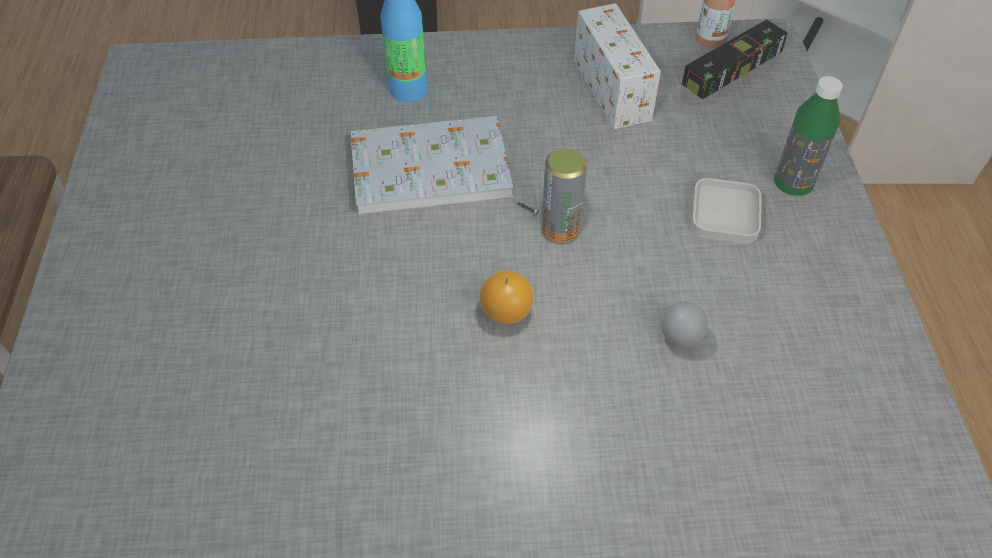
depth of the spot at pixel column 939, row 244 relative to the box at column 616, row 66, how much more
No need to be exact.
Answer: 0.8 m
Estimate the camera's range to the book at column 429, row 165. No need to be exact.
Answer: 1.3 m
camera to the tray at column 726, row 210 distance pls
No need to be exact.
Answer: 1.3 m
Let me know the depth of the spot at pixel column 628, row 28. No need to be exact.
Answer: 1.3 m
